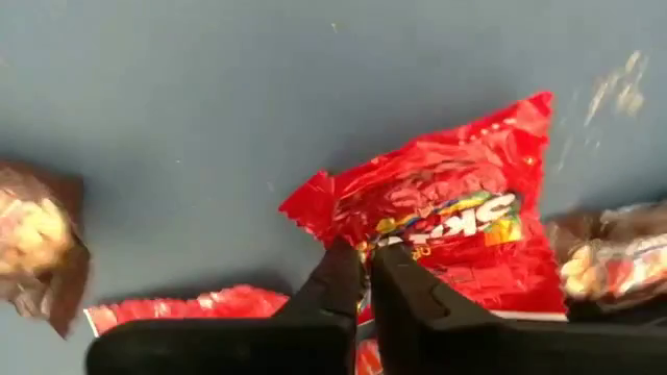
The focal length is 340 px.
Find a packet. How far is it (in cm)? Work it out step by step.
Position in the image: (443, 196)
Opposite edges: (296, 222), (536, 207)
Size in the image = sqrt((536 - 296)^2 + (222 - 207)^2) = 240 px
Physical size ≈ 7.1 cm
Distance from the camera = focal length * physical size / size in the image = 340 * 7.1 / 240 = 10.1 cm
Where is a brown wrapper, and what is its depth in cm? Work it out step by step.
Position in the image: (608, 243)
Opposite edges: (605, 210), (618, 309)
Size in the image = sqrt((618 - 605)^2 + (309 - 210)^2) = 100 px
Physical size ≈ 3.1 cm
Distance from the camera = focal length * physical size / size in the image = 340 * 3.1 / 100 = 10.5 cm
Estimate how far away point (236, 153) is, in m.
0.089
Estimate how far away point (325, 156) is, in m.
0.091
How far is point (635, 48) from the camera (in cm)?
8.0
